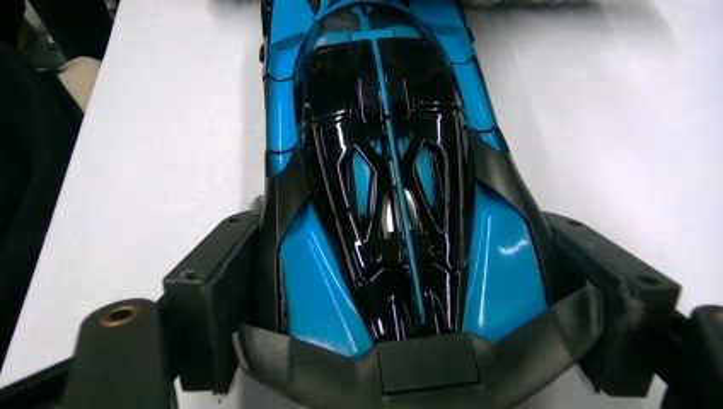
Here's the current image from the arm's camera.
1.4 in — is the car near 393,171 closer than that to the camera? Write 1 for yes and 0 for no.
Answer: 0
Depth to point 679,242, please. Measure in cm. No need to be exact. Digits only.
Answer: 10
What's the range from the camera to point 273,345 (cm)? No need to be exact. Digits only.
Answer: 6
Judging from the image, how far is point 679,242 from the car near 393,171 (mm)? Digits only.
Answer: 87
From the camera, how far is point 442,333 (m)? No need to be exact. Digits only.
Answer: 0.07
